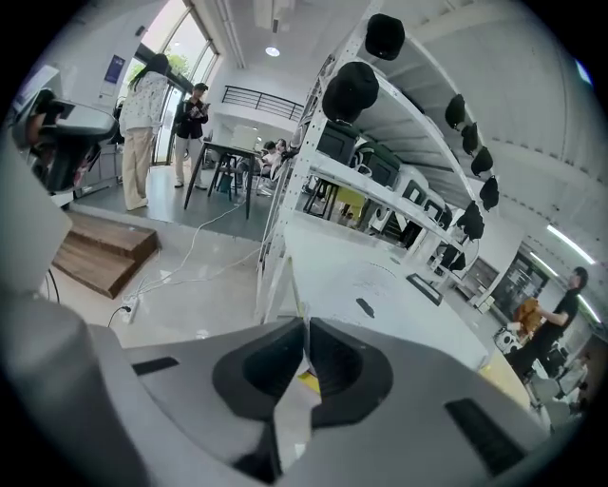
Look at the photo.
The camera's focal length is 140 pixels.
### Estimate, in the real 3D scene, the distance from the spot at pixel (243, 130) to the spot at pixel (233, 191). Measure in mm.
1270 mm

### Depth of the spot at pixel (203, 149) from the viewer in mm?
1071 mm

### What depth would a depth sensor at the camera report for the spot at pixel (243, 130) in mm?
1252 mm

